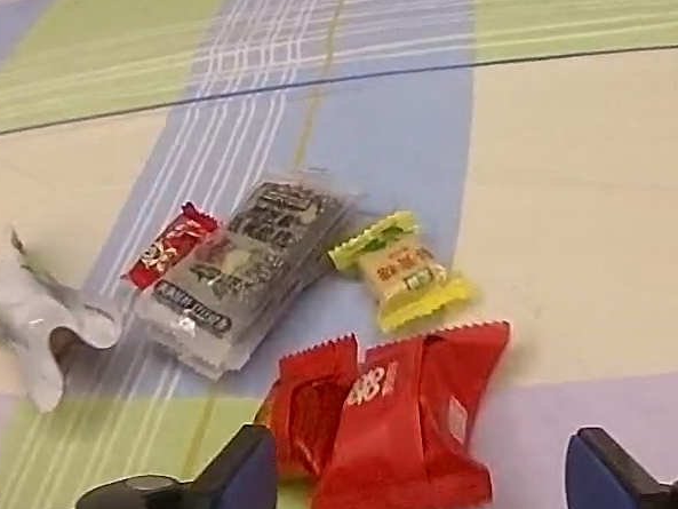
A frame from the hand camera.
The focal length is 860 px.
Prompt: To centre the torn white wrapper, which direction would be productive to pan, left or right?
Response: left

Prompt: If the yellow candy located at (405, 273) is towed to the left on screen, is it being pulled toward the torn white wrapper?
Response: yes

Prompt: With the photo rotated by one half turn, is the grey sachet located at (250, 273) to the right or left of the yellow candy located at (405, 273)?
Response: right

